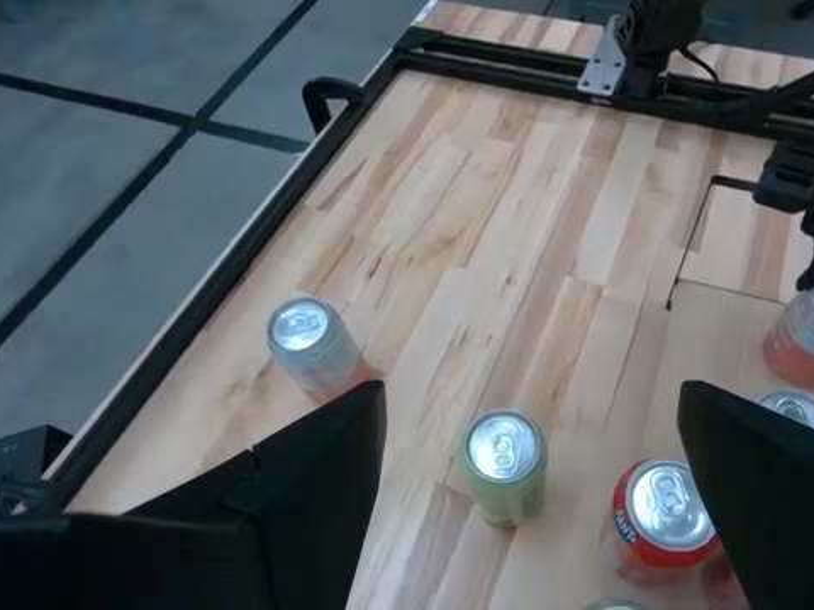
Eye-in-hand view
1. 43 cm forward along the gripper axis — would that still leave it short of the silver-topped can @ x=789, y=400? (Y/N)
N.
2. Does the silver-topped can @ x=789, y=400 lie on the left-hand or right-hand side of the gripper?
Right.
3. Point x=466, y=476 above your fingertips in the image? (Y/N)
N.
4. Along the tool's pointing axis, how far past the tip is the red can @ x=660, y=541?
15.2 cm.
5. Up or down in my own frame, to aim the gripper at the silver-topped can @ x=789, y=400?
Down.
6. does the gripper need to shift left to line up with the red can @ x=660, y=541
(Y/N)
N.
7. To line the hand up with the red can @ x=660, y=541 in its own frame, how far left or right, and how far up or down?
Right 9.0 cm and down 17.5 cm.
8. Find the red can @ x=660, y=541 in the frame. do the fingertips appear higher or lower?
Higher.
